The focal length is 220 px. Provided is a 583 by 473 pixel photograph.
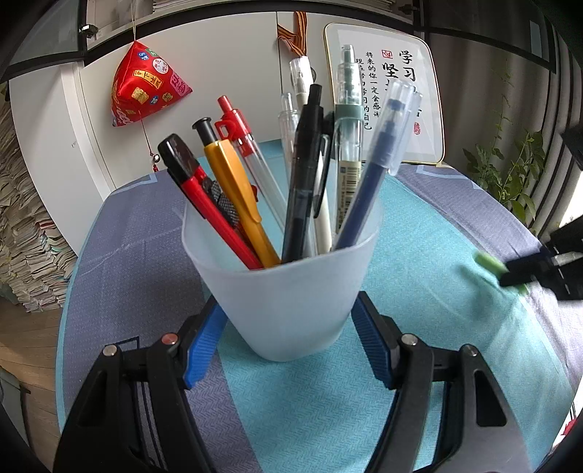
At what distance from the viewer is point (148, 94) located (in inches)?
11.76

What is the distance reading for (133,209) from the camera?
0.822ft

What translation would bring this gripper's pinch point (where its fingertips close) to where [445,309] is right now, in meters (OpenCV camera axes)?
(0.117, 0.020, 0.005)

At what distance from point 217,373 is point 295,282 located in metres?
0.100

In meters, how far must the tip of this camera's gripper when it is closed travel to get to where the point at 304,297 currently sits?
0.062

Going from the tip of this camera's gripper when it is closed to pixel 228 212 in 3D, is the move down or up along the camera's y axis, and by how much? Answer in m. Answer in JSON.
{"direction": "up", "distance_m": 0.045}

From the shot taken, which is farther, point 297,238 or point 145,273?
point 145,273

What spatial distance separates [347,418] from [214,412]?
0.077m

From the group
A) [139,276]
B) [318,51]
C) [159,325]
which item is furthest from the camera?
[318,51]

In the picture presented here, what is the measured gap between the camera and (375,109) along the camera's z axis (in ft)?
0.900

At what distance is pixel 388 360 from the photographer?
66 millimetres

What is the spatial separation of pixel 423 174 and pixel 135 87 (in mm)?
506

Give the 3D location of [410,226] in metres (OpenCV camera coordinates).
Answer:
(0.119, -0.012, 0.203)

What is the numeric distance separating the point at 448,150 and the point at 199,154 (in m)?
0.850

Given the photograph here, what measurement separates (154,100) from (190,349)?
1.582ft

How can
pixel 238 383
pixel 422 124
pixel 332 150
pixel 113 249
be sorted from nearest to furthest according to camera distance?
pixel 332 150, pixel 238 383, pixel 113 249, pixel 422 124

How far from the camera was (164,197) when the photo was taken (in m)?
0.264

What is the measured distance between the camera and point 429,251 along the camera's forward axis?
17.8 cm

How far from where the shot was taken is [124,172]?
465 mm

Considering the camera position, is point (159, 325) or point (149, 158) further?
point (149, 158)

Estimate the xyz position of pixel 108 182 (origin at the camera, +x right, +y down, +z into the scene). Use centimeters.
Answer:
(-52.1, -15.8, 45.7)

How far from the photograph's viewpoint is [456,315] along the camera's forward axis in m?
0.129

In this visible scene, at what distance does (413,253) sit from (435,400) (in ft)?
0.417

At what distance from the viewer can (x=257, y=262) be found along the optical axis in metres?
0.103

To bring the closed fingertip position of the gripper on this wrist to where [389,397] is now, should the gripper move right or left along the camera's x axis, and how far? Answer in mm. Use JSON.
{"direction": "right", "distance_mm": 57}

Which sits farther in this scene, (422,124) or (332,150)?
(422,124)

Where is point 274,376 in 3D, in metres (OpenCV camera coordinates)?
(-0.011, 0.083, 0.115)
